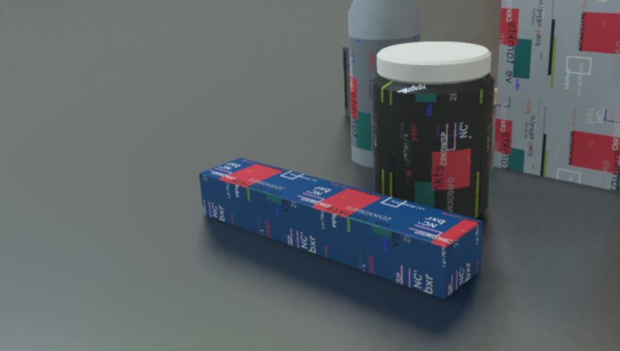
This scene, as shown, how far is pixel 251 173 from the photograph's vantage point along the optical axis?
0.499 m

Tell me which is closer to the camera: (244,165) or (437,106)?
(437,106)

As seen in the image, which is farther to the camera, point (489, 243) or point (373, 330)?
point (489, 243)

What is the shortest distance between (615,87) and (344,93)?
30.7 centimetres

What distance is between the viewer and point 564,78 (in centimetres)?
52.5

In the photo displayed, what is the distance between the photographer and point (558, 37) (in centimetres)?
51.9

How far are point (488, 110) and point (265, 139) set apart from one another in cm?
28.2

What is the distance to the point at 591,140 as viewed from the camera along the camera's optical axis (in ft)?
1.723

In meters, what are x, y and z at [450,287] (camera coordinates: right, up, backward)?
(0.079, -0.063, -0.392)

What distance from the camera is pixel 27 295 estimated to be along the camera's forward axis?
416 millimetres

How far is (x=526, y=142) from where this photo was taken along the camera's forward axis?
1.839 feet

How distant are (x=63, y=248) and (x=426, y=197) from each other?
0.249 m

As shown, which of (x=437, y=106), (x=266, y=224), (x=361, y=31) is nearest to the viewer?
(x=437, y=106)

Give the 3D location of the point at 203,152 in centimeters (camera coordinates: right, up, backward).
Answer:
(-10.1, 2.2, -66.0)

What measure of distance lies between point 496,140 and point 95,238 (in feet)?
1.071

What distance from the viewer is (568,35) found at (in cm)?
51.4

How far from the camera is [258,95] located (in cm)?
86.4
